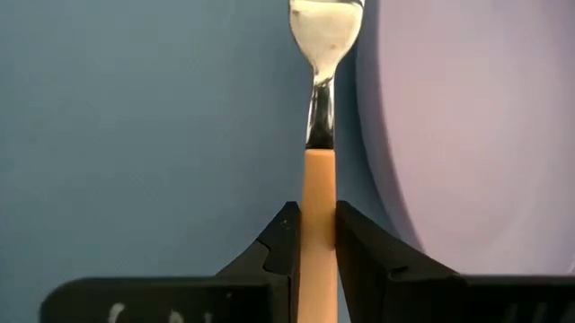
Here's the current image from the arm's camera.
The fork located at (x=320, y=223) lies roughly 15 mm from the fingertips.
